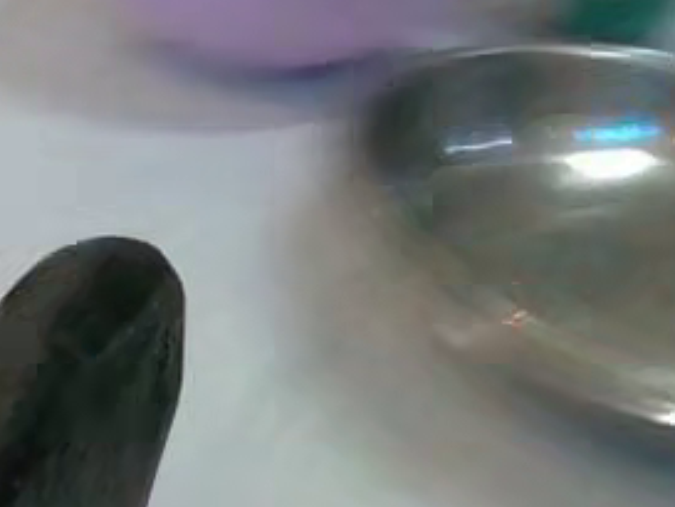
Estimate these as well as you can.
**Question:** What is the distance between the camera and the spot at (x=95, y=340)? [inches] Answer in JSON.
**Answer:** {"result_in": 3.2}

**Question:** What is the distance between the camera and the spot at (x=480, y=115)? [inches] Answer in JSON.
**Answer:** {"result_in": 10.2}

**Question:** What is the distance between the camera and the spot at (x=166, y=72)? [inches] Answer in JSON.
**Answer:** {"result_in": 12.4}

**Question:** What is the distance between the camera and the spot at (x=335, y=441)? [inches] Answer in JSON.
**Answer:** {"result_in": 7.4}

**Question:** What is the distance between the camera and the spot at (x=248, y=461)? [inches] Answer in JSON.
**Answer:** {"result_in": 7.1}

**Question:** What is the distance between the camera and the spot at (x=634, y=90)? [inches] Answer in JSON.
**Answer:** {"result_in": 11.0}

